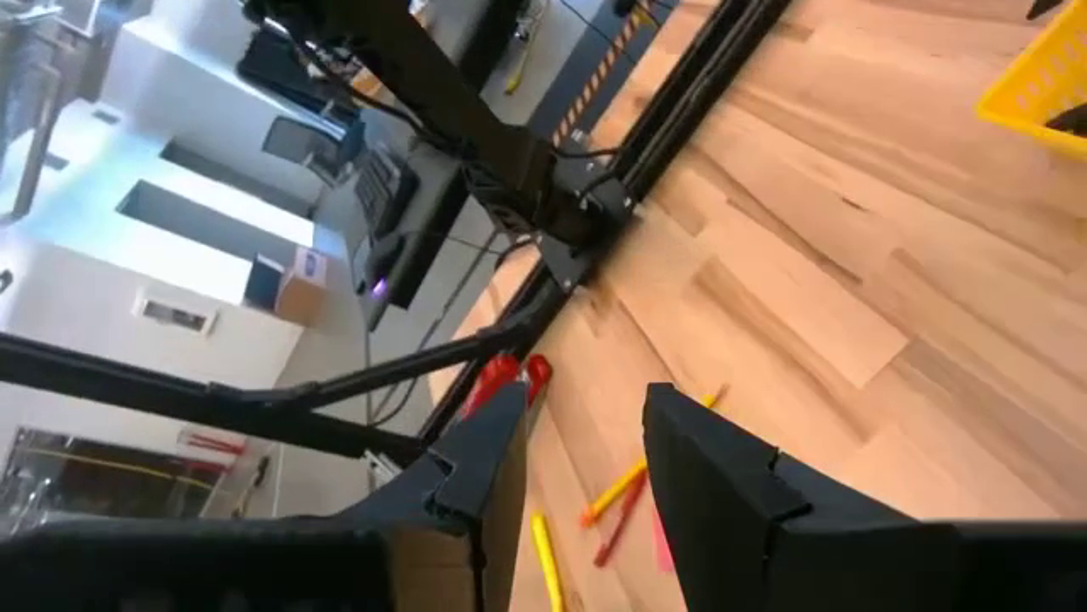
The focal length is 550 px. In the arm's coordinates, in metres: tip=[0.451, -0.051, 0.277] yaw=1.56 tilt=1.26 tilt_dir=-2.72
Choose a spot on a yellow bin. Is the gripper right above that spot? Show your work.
Yellow bin: pixel (1040, 87)
Where the gripper would land: (1071, 598)
Gap right in the picture ≈ 0.111 m (measured in the arm's xy plane; from this camera angle, the point appears left of the landing spot)
Gap up in the picture ≈ 0.214 m
Picture right, in the arm's axes = (cos(yaw), sin(yaw)) = (cos(1.56), sin(1.56)) = (0.011, 1.000)
Picture up, in the arm's axes = (-sin(yaw), cos(yaw)) = (-1.000, 0.011)
Move = gap right × picture right + gap up × picture up = 0.111 × (0.011, 1.000) + 0.214 × (-1.000, 0.011) = (-0.213, 0.113) m
New position = tip + move = (0.451, -0.051) + (-0.213, 0.113) = (0.238, 0.062) m
Length of the move = √((-0.213)² + 0.113²) = 0.241 m
Lined up (within 0.02 m)? 0.241 ≥ 0.02, so no
